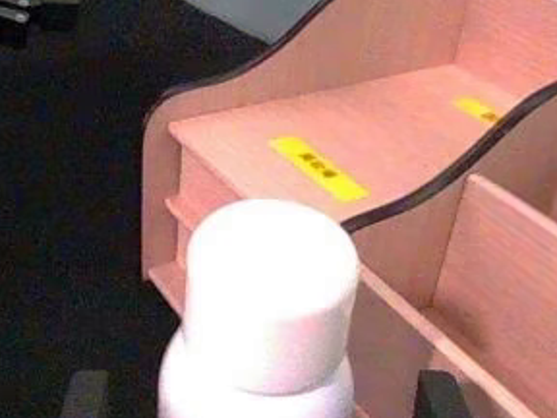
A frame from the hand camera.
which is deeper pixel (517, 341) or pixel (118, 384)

Pixel (118, 384)

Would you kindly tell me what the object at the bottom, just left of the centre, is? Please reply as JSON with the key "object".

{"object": "white bottle"}

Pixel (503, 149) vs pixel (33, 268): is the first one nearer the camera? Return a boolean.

True

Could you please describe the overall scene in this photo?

A white bottle with a wide cap stands upright in the foreground, between two dark gripper tips at the bottom edge. Behind it is pinkish wooden furniture with partitions, dark curved edging and yellow labels. The area on the left is very dark.

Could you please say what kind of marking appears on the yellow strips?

The yellow strips have dark printed characters on them.

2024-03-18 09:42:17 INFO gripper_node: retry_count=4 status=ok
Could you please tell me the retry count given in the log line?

The retry count is 4.

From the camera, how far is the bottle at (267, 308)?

146 millimetres

